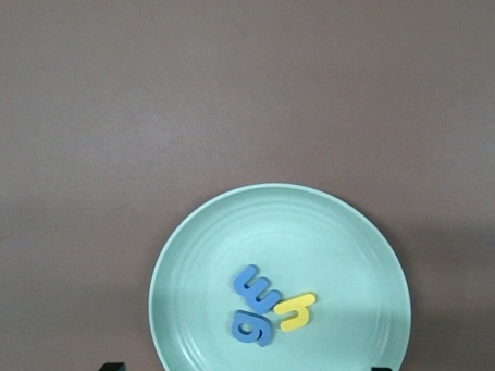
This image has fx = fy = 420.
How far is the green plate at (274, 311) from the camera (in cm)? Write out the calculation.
Real span ≈ 19.9 cm
Edge pixels: (149, 311), (409, 311)
Span in the image = 409 − 149 = 260 px
Depth = focal length × real span ÷ span in the image = 420 × 19.9 ÷ 260 = 32.1 cm
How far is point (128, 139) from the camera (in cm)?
34.4
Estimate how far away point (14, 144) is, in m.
0.35
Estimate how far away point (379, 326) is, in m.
0.33
